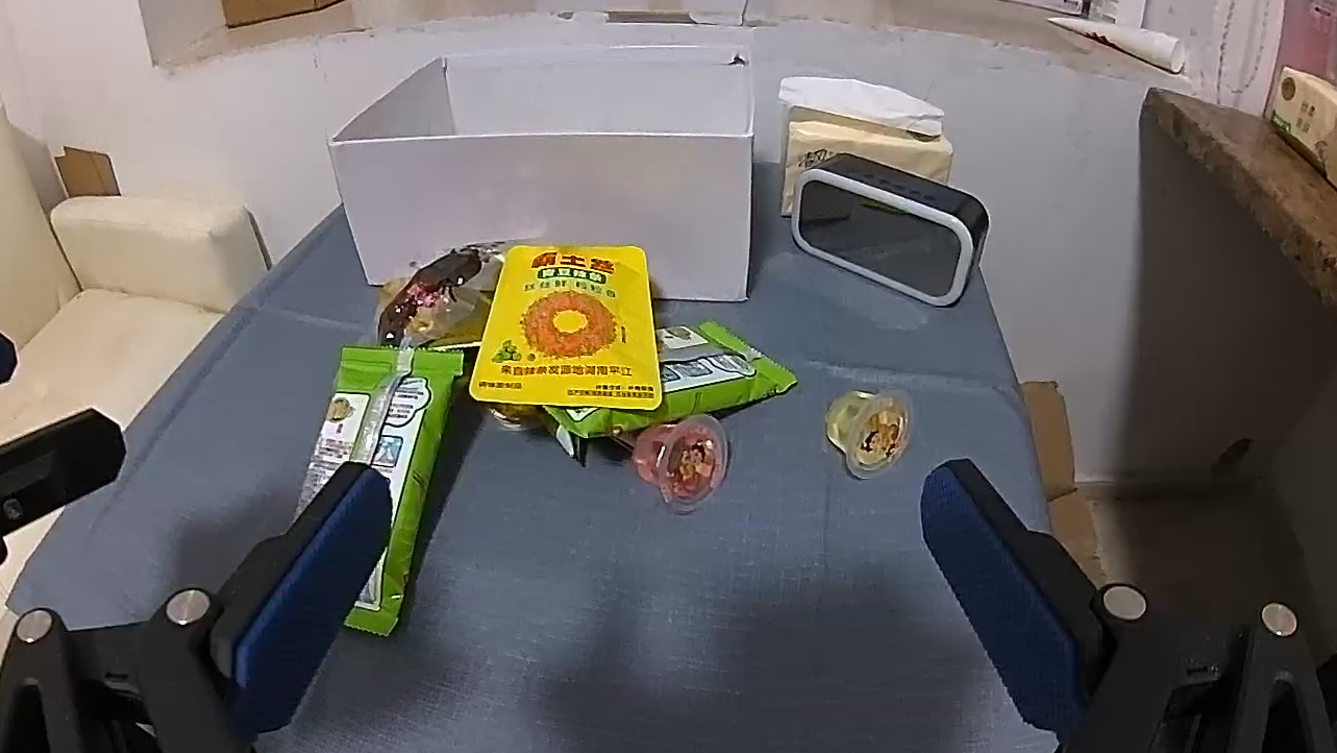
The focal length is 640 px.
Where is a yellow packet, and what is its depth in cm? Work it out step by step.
Position in the image: (571, 326)
Opposite edges: (486, 327), (653, 327)
Apparent size = 653 - 486 = 167 px
Actual size ≈ 8.6 cm
Distance from the camera = focal length · actual size / apparent size = 640 · 8.6 / 167 = 33.0 cm
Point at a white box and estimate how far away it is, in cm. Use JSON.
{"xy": [543, 143], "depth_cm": 37.2}
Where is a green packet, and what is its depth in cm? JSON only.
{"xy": [392, 397], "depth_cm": 30.5}
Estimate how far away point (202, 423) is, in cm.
33.7
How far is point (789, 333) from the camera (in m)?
0.398
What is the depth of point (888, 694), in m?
0.210
